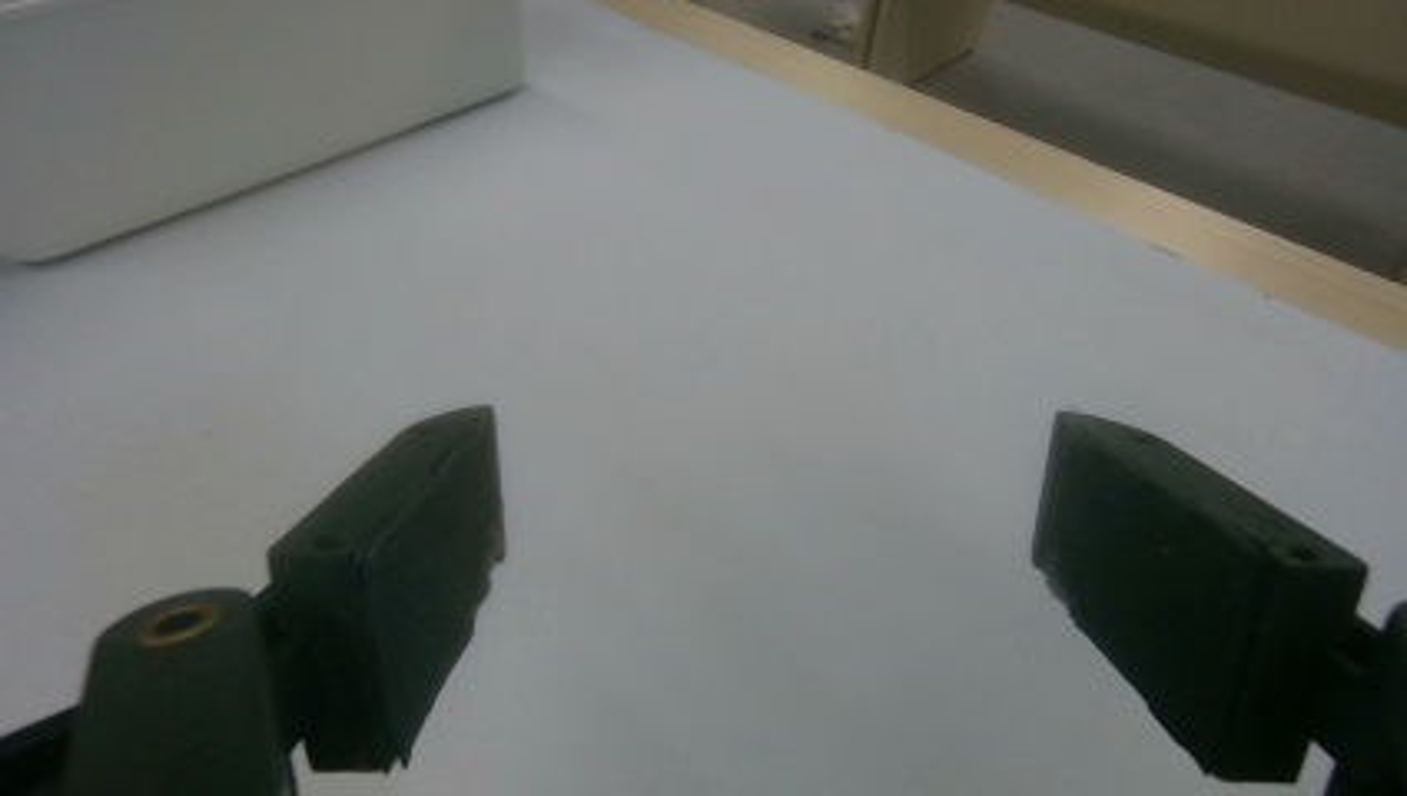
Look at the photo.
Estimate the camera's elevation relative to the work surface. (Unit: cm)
approximately 19.8 cm
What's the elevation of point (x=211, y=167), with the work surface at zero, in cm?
approximately 2.0 cm
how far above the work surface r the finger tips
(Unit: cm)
approximately 11.0 cm
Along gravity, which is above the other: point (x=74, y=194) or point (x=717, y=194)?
point (x=74, y=194)
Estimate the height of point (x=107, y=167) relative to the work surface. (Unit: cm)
approximately 3.4 cm
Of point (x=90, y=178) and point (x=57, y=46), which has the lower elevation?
point (x=90, y=178)
